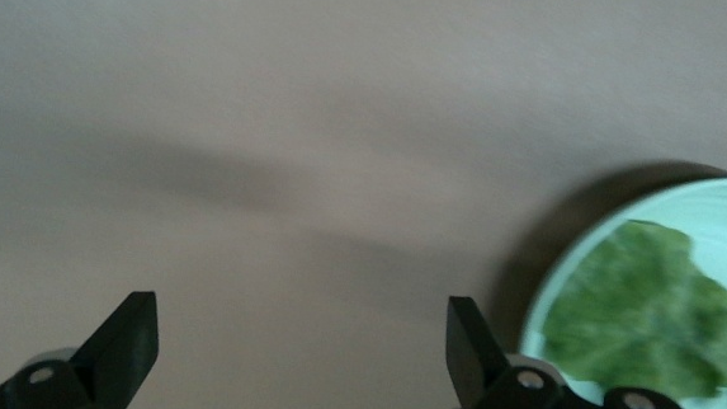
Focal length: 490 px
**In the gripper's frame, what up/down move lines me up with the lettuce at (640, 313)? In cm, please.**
3.8 down

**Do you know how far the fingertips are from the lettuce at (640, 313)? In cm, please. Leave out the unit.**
19.3

